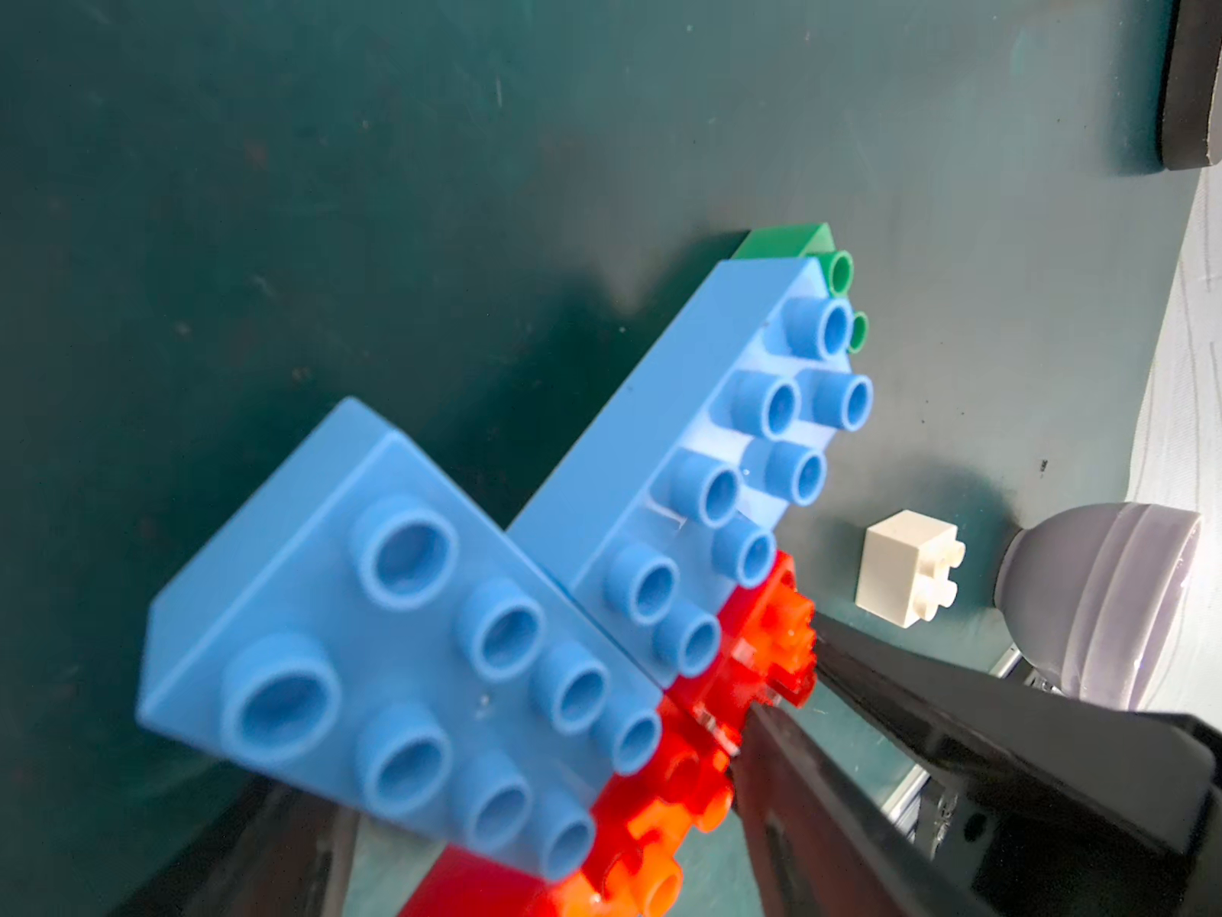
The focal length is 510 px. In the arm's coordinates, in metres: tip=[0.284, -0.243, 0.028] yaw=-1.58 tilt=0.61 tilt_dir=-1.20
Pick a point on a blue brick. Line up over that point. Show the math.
Blue brick: at (751, 335)
Spot straight below the gripper: (555, 736)
Gap right in the picture ~ 0.032 m
Gap up in the picture ~ 0.068 m
Picture right, in the arm's axes = (cos(yaw), sin(yaw)) = (cos(-1.58), sin(-1.58)) = (-0.009, -1.000)
Picture up, in the arm's axes = (-sin(yaw), cos(yaw)) = (1.000, -0.009)
Move = gap right * picture right + gap up * picture up = 0.032 * (-0.009, -1.000) + 0.068 * (1.000, -0.009) = (0.068, -0.033) m
Goal = tip + move = (0.284, -0.243) + (0.068, -0.033) = (0.352, -0.276) m
Distance to move = sqrt(0.068**2 + (-0.033)**2) = 0.076 m
Lined up before the move (within 0.02 m)? 0.076 >= 0.02, so no
